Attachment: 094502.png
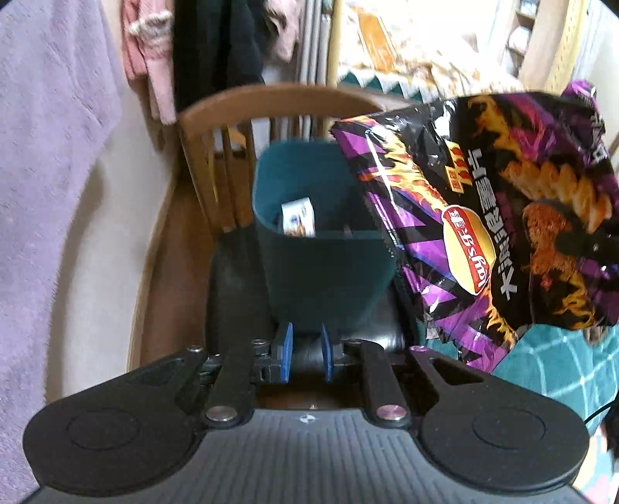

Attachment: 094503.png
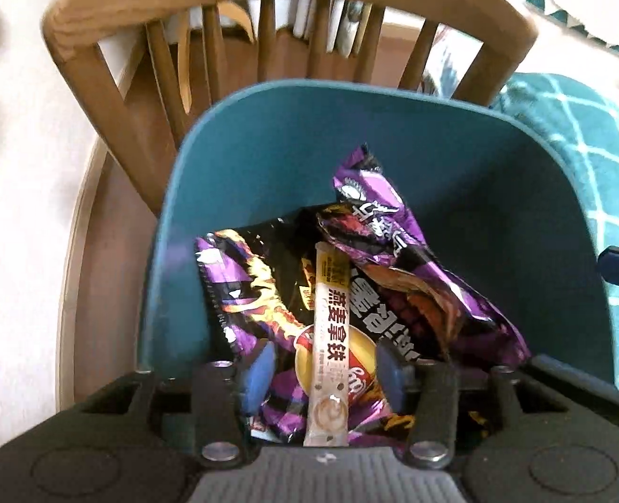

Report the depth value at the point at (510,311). It's 23.3 centimeters away.
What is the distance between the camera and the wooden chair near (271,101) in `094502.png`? Looks like 56.4 centimeters.
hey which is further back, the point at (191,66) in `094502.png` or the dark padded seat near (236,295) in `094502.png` I'd go with the point at (191,66) in `094502.png`.
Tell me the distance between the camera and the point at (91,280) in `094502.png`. Approximately 62.9 centimeters.
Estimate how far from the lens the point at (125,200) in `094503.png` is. The camera is 95.2 centimeters from the point at (125,200) in `094503.png`.
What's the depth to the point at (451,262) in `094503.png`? Roughly 30.1 centimeters from the viewpoint.
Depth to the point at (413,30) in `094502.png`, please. I'd estimate 126.6 centimeters.
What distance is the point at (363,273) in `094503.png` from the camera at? I'd estimate 26.4 centimeters.
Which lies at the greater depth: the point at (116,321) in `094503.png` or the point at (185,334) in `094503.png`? The point at (116,321) in `094503.png` is the farther one.
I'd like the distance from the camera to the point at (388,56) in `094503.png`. About 127.1 centimeters from the camera.
